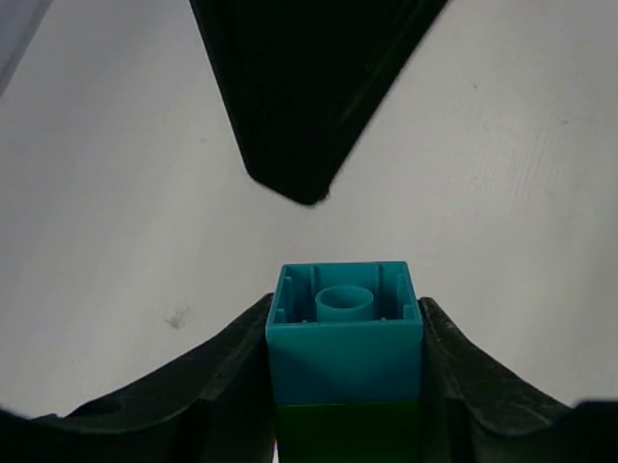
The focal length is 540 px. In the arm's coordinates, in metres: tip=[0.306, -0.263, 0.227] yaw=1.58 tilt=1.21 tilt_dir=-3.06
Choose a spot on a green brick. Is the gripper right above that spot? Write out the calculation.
Green brick: pixel (354, 436)
Spot straight below the gripper: (346, 308)
Offset right in the picture ~ 0.009 m
Offset up in the picture ~ -0.033 m
Picture right, in the arm's axes = (cos(yaw), sin(yaw)) = (cos(1.58), sin(1.58)) = (-0.009, 1.000)
Picture up, in the arm's axes = (-sin(yaw), cos(yaw)) = (-1.000, -0.009)
Move = offset right * picture right + offset up * picture up = 0.009 * (-0.009, 1.000) + (-0.033) * (-1.000, -0.009) = (0.033, 0.009) m
Target = tip + move = (0.306, -0.263) + (0.033, 0.009) = (0.339, -0.254) m
Distance to move = sqrt(0.033**2 + 0.009**2) = 0.034 m
Lined up (within 0.02 m)? 0.034 >= 0.02, so no
